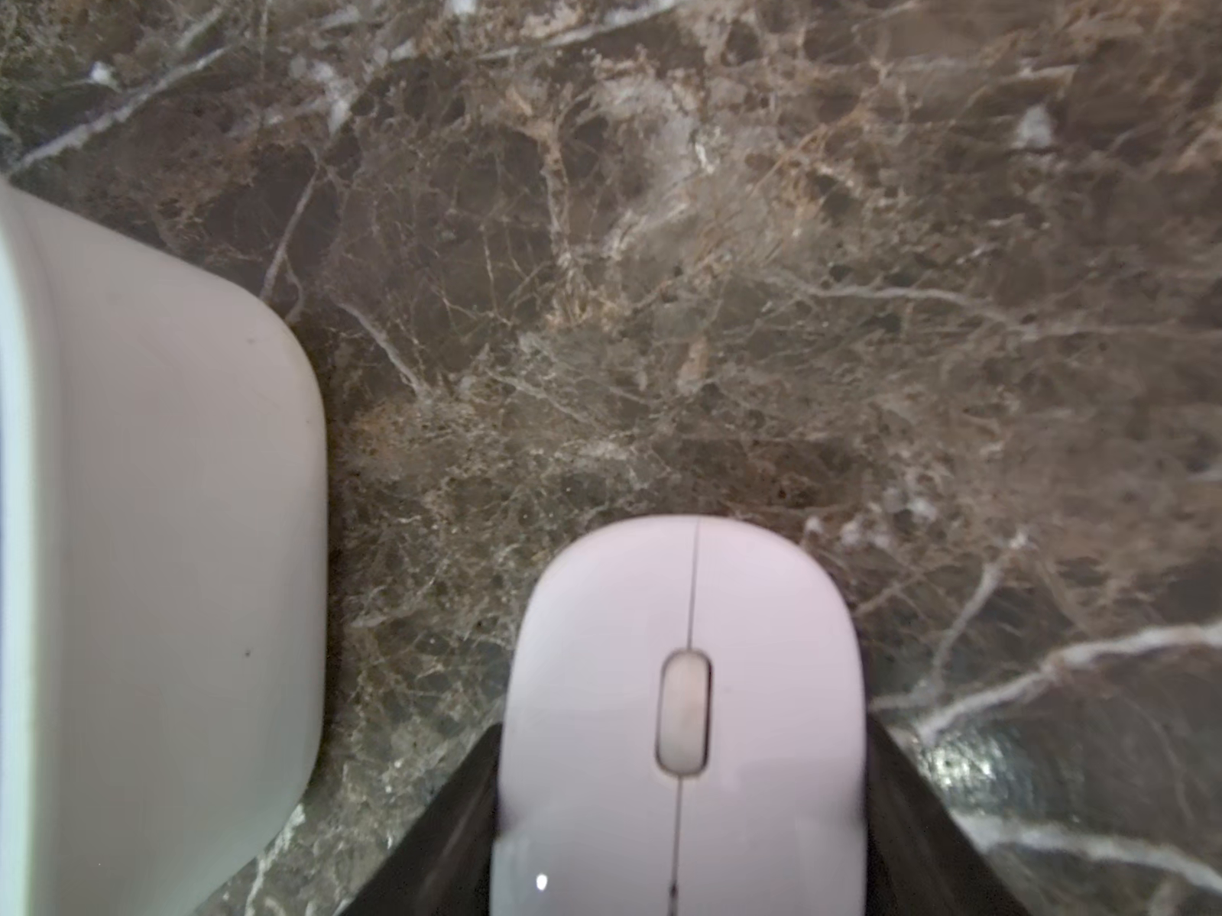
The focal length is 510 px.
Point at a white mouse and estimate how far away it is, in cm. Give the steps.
Position in the image: (685, 749)
Edge pixels: (504, 716), (863, 716)
Apparent span = 863 - 504 = 359 px
True span ~ 5.7 cm
Depth = focal length * true span / apparent span = 510 * 5.7 / 359 = 8.1 cm
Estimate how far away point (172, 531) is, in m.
0.091
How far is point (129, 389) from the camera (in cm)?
8.5
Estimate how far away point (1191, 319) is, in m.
0.100
